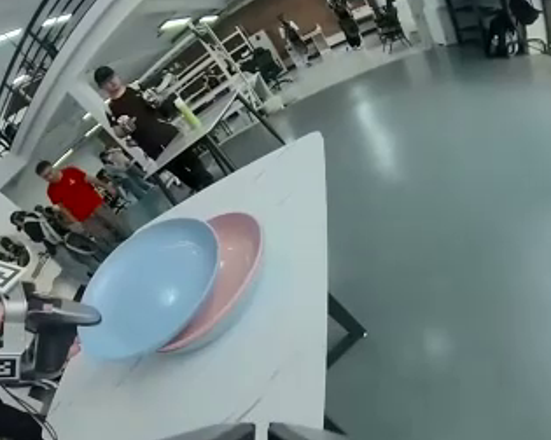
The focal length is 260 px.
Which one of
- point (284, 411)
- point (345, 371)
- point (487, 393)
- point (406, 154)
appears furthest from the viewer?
point (406, 154)

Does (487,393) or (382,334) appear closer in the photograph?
(487,393)

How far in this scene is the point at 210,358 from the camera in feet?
0.972

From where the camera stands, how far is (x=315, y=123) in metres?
3.014

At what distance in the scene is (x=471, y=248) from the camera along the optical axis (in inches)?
41.50

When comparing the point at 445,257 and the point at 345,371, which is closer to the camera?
the point at 345,371

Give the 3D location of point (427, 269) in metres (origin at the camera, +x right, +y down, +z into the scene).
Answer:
(0.687, 0.193, 1.093)

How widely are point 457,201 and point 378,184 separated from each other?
52.0cm

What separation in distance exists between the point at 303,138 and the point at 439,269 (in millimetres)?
881

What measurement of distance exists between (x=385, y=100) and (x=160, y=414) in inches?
118.28

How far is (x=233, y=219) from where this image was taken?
44.5cm

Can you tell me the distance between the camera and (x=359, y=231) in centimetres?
147.7

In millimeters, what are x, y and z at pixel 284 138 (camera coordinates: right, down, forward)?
(101, -942, 3148)

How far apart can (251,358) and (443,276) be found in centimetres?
108.1

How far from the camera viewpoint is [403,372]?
0.815 metres

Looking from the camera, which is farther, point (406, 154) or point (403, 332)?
point (406, 154)

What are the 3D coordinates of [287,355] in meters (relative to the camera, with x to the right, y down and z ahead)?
(0.014, 0.139, 0.249)

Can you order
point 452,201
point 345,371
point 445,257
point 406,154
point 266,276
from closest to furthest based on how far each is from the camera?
1. point 266,276
2. point 345,371
3. point 445,257
4. point 452,201
5. point 406,154

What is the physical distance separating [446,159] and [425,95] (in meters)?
1.089

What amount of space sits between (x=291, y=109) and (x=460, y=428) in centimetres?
408.9

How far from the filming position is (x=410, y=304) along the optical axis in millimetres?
1012

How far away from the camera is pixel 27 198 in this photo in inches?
186.09

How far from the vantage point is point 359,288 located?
1.198m
